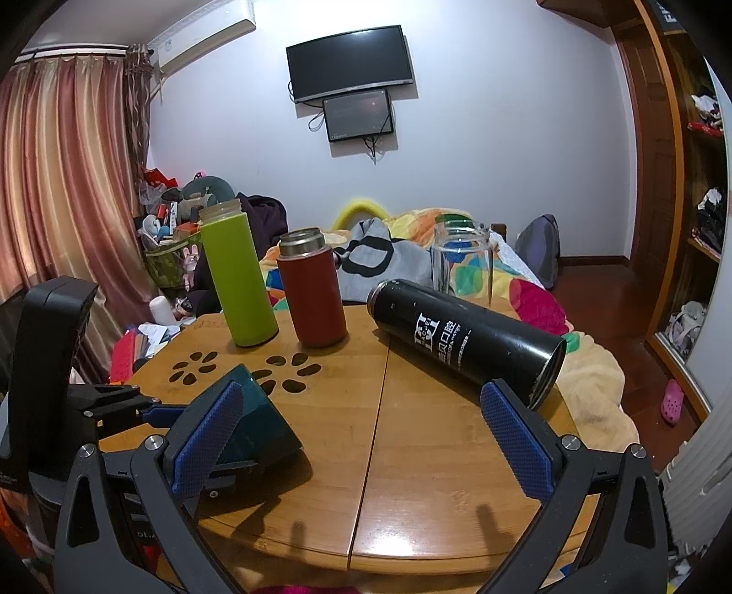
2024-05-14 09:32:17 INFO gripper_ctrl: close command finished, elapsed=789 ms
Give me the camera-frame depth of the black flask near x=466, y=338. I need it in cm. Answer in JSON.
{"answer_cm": 20.6}
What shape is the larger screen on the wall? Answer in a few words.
A wide rectangle.
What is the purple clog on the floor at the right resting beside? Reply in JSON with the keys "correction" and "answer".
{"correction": "The clog is pink, not purple.", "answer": "It is on the floor beside the open wooden shelving."}
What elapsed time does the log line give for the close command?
The log line gives an elapsed time of 789 ms.
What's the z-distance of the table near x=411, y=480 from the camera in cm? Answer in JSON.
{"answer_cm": 15.7}
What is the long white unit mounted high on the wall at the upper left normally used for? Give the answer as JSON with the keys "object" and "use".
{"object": "air conditioner", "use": "cooling or heating the air in a room"}
